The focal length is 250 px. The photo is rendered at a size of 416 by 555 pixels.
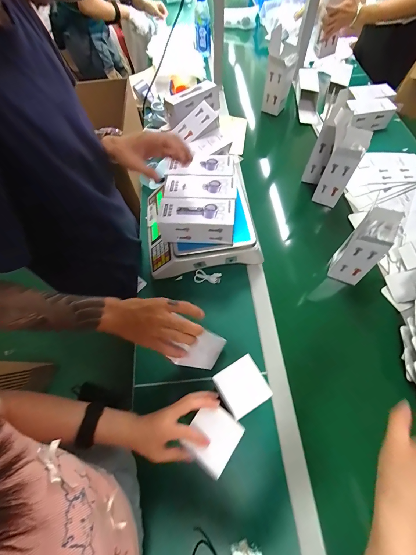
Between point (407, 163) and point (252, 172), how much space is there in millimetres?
707

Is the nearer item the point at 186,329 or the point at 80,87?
the point at 186,329

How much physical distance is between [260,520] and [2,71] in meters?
0.744

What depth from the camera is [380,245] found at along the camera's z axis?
52.0cm

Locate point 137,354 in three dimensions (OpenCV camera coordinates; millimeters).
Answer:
(-159, 174, 565)

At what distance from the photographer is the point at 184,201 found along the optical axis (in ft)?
1.814

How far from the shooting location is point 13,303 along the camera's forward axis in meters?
0.341

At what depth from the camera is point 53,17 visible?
3.964 ft

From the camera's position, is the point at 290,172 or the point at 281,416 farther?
the point at 290,172

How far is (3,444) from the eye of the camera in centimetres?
15.8

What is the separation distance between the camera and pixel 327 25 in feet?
3.016

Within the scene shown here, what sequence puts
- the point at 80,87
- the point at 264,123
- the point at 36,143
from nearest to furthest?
the point at 36,143 → the point at 80,87 → the point at 264,123

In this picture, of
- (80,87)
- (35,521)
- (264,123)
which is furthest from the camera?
(264,123)

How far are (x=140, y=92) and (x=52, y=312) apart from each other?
1.023 meters

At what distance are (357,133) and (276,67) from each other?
1.444ft

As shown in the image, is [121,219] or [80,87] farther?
[80,87]

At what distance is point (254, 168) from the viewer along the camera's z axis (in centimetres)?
135.1

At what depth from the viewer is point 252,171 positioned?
1.354 m

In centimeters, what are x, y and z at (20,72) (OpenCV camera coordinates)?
(-20.2, -22.0, 27.0)

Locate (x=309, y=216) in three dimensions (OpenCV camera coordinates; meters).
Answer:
(0.358, -0.215, 0.888)

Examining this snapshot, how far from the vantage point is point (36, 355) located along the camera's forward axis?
132.8cm

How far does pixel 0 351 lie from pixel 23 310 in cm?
128.1

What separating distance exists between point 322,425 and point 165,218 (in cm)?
64.8
